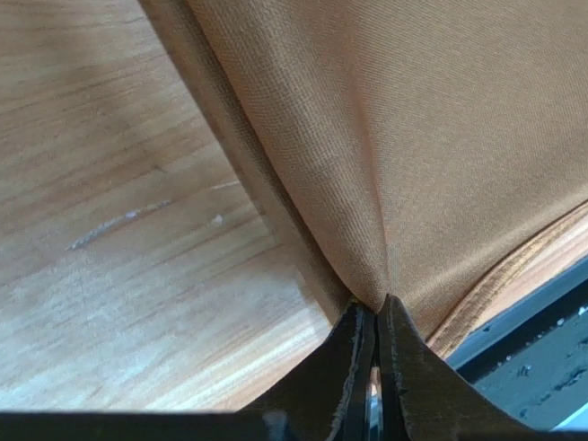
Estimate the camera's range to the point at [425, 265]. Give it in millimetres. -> 165 millimetres
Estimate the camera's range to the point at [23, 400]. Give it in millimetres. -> 127 millimetres
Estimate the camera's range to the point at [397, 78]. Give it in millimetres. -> 121 millimetres
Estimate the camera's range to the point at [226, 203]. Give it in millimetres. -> 120 millimetres
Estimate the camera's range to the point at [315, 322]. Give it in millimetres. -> 159 millimetres
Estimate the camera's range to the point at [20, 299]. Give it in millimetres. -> 112 millimetres
